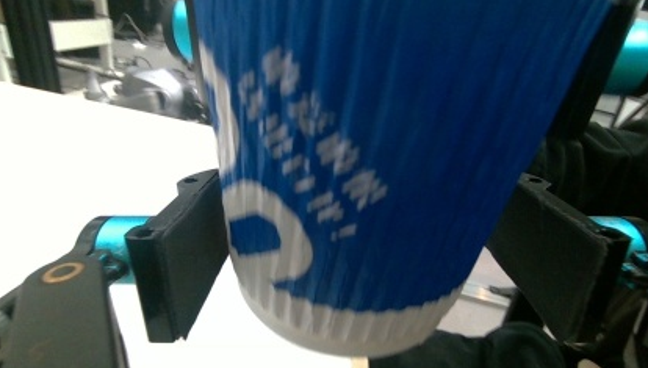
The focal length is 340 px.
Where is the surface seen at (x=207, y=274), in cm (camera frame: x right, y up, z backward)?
(-3.0, -2.3, -8.7)

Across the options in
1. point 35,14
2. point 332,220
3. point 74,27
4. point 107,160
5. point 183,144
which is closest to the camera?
point 332,220

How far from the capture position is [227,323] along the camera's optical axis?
23.7 centimetres

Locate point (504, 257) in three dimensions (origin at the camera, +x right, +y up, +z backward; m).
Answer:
(0.050, -0.020, -0.093)

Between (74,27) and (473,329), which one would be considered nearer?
(473,329)

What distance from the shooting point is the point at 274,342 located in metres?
0.232

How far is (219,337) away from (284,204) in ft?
0.679

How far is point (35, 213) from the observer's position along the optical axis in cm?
28.9

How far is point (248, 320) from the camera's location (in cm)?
24.2

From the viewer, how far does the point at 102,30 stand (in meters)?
2.173

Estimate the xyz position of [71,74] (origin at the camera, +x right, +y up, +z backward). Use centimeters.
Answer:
(-165.9, 72.0, -222.9)

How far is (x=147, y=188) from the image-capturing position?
351 mm

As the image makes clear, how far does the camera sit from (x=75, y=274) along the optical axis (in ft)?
0.200

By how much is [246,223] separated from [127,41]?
3863 millimetres

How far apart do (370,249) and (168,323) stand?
46mm

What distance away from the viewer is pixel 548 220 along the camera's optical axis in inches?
3.04

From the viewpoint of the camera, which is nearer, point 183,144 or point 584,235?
point 584,235

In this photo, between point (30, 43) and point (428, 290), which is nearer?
point (428, 290)

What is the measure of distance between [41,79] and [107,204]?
1100 millimetres

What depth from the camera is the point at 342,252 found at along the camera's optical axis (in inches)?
2.60

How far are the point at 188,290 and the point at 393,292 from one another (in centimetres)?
4.6

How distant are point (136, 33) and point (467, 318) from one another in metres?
3.686

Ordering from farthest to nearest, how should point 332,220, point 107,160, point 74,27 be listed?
1. point 74,27
2. point 107,160
3. point 332,220
